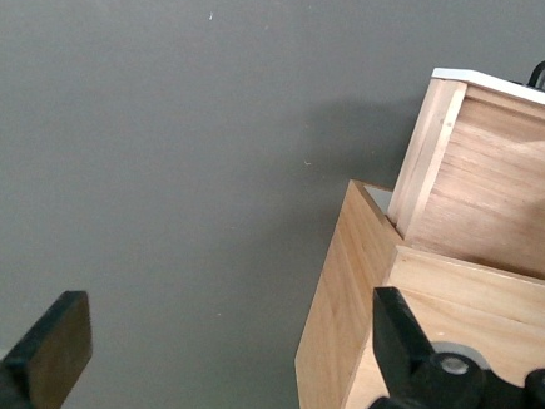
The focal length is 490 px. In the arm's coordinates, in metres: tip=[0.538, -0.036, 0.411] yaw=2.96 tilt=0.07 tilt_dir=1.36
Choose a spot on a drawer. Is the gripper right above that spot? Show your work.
Drawer: pixel (536, 195)
Spot straight below the gripper: (256, 132)
Error right in the picture: about 0.274 m
Error up in the picture: about -0.047 m
Picture right, in the arm's axes = (cos(yaw), sin(yaw)) = (cos(2.96), sin(2.96)) = (-0.984, 0.181)
Picture up, in the arm's axes = (-sin(yaw), cos(yaw)) = (-0.181, -0.984)
Move = error right * picture right + error up * picture up = 0.274 * (-0.984, 0.181) + (-0.047) * (-0.181, -0.984) = (-0.261, 0.096) m
New position = tip + move = (0.538, -0.036) + (-0.261, 0.096) = (0.277, 0.060) m
Length of the move = sqrt((-0.261)^2 + 0.096^2) = 0.278 m
Lined up (within 0.02 m)? 0.278 >= 0.02, so no
